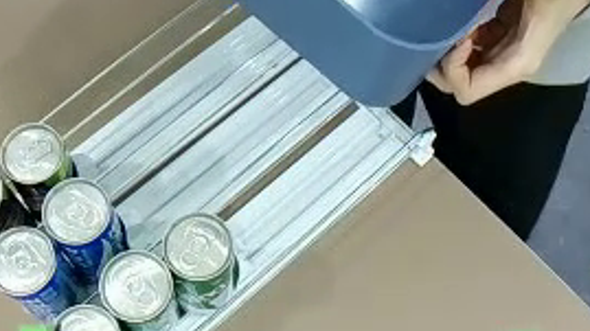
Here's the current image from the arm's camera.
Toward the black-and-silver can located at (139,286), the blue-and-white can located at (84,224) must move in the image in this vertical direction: down.
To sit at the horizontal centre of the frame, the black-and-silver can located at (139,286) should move right.
